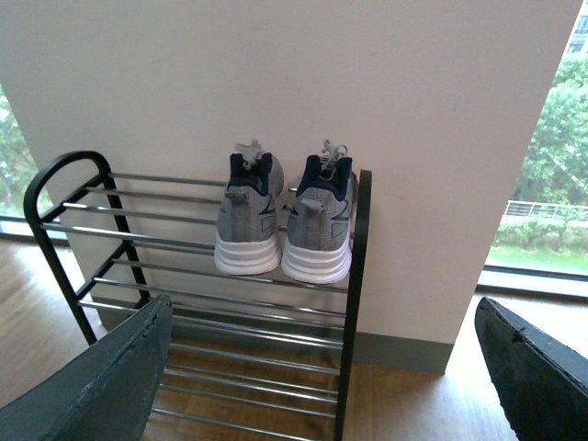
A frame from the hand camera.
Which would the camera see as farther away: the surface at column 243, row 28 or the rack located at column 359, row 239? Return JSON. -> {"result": "surface at column 243, row 28"}
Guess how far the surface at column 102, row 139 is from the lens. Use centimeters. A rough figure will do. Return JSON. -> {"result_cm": 68}
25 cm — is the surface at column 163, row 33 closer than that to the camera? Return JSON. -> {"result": false}
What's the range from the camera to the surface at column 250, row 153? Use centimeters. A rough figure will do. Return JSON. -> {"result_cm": 46}
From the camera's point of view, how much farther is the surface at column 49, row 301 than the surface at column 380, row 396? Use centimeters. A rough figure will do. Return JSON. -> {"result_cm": 31}
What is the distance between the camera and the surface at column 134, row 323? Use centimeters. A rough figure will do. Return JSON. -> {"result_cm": 8}
